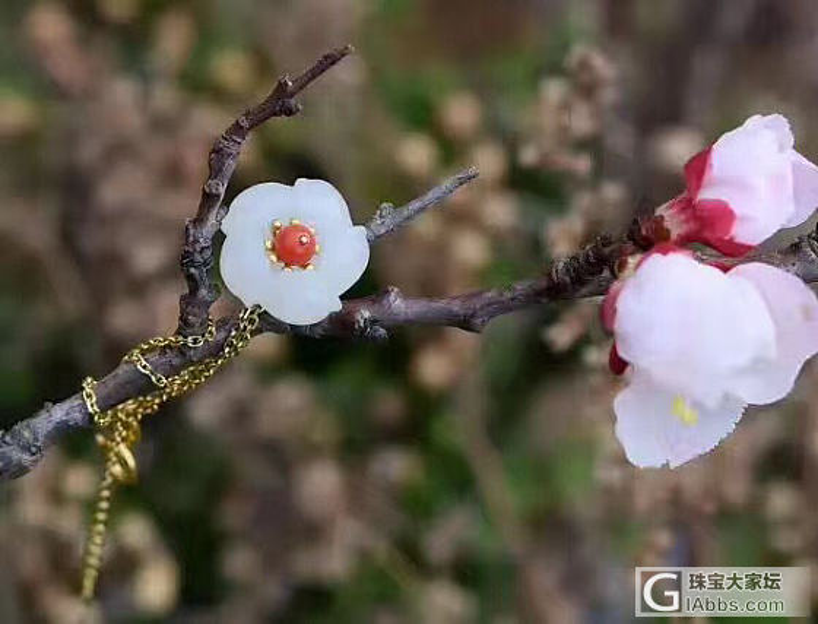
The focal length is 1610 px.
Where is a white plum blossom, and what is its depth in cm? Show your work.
Position in the image: (292, 249)
Endpoints: (225, 217), (357, 279)
Size in pixels = sqrt((357 - 225)**2 + (279 - 217)**2) = 146 px
Physical size ~ 1.4 cm
Depth = focal length * physical size / size in pixels = 1610 * 1.4 / 146 = 15.4 cm
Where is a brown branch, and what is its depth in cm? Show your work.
Position in the image: (219, 183)
Endpoints: (178, 329), (330, 51)
Size in pixels = sqrt((330 - 178)**2 + (329 - 51)**2) = 317 px
Physical size ~ 3.1 cm
Depth = focal length * physical size / size in pixels = 1610 * 3.1 / 317 = 15.7 cm
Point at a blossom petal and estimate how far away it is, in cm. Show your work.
Position in the image: (691, 325)
Endpoints: (620, 295), (770, 357)
Size in pixels = sqrt((770 - 620)**2 + (357 - 295)**2) = 162 px
Physical size ~ 1.5 cm
Depth = focal length * physical size / size in pixels = 1610 * 1.5 / 162 = 14.9 cm
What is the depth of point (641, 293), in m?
0.149
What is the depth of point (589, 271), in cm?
15.7
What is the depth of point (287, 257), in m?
0.159
